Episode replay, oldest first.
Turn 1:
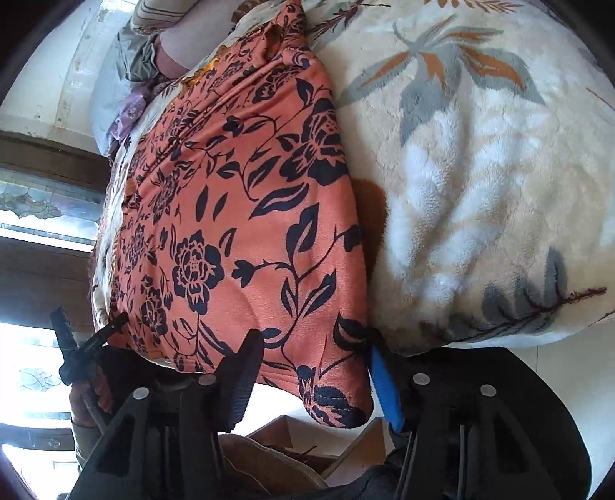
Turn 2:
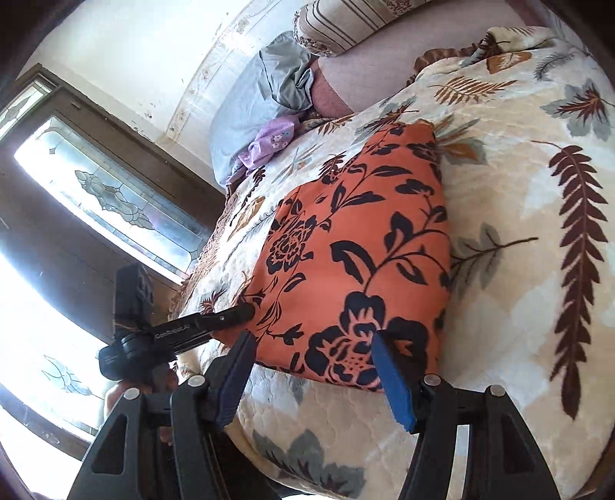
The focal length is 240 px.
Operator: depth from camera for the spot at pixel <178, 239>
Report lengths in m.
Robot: around 1.074 m
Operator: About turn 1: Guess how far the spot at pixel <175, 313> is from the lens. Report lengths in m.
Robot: around 0.201 m
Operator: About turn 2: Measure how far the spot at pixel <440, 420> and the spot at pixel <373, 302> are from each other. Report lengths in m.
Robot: around 0.093 m
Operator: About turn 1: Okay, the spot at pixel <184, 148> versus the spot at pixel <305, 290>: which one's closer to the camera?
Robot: the spot at pixel <305, 290>
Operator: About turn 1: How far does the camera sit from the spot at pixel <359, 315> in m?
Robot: around 0.110 m
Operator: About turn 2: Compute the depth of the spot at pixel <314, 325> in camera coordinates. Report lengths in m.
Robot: around 0.168 m
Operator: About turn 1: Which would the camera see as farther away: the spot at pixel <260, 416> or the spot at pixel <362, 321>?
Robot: the spot at pixel <260, 416>
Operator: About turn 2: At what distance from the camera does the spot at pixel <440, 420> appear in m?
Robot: around 0.054 m
